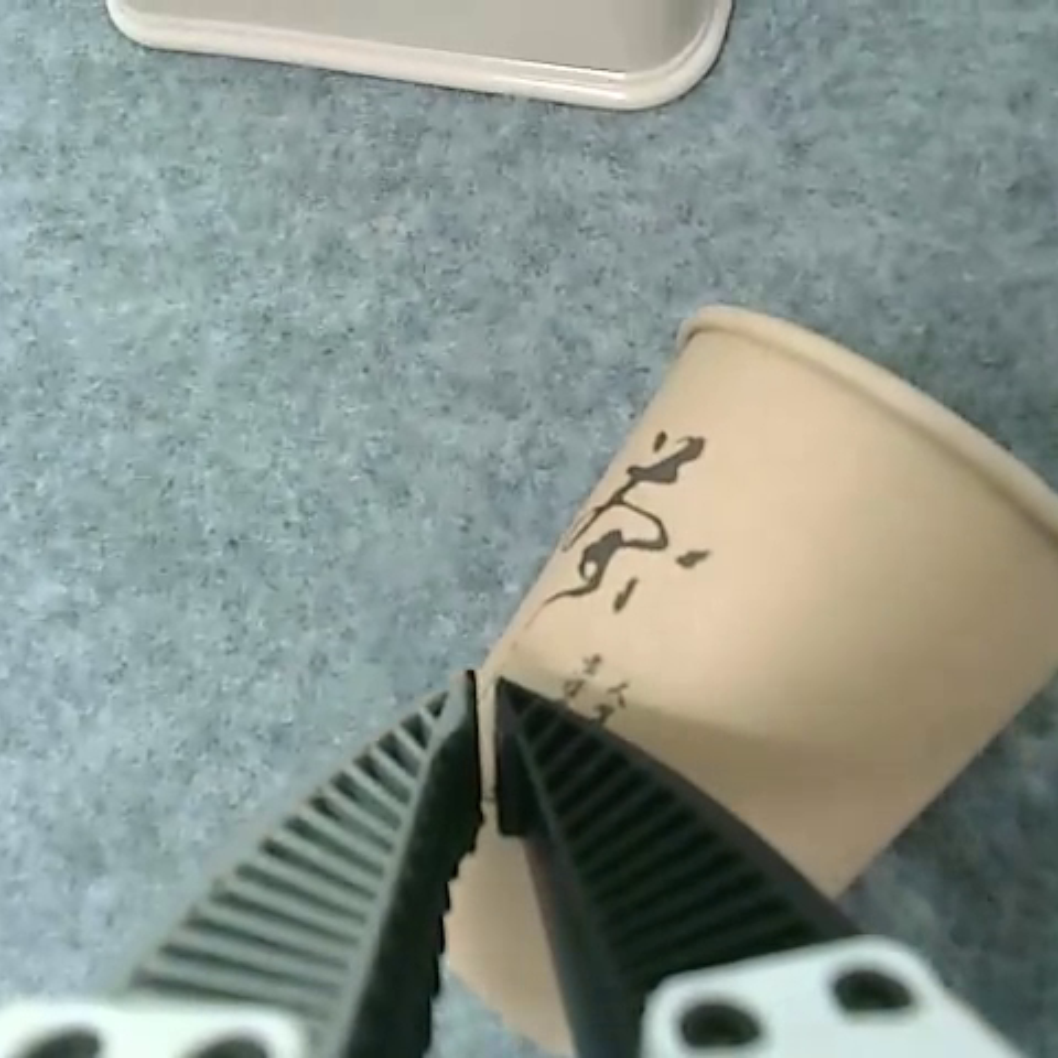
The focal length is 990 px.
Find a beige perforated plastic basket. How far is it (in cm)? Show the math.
Pixel: (439, 34)
Edge pixels: (206, 55), (717, 55)
Size in pixels = 717 - 206 = 511 px
Real size ~ 11.8 cm
Depth = focal length * real size / size in pixels = 990 * 11.8 / 511 = 22.9 cm
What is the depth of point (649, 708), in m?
0.118
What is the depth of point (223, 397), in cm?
20.9
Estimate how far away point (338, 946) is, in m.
0.082
